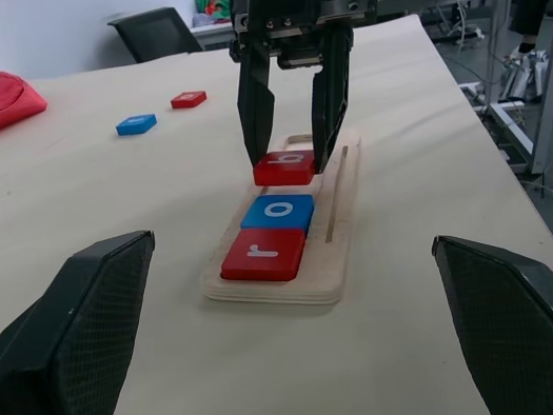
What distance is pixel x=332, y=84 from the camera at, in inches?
around 8.3 inches

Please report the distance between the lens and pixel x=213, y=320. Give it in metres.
around 0.153 metres

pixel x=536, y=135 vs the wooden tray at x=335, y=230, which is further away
pixel x=536, y=135

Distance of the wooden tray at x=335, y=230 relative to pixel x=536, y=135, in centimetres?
around 160.4 centimetres

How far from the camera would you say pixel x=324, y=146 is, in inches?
around 8.3 inches

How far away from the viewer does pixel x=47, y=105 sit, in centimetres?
around 56.2 centimetres

